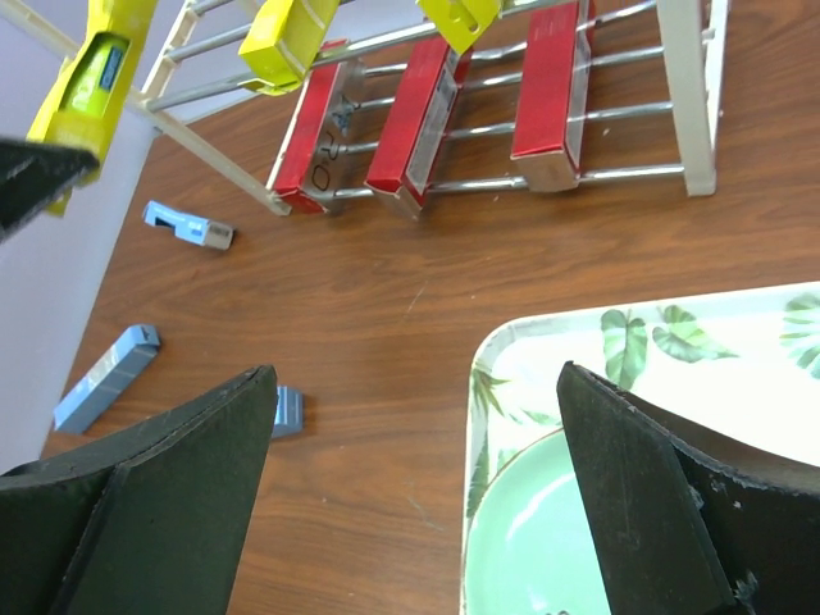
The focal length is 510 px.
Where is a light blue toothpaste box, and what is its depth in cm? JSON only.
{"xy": [135, 349], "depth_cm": 61.4}
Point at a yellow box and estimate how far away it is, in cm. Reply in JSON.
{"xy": [283, 41], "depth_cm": 31.0}
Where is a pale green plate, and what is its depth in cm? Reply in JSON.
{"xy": [531, 564], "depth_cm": 32.7}
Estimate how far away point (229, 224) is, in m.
0.660
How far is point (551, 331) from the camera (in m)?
0.384
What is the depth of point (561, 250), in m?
0.413
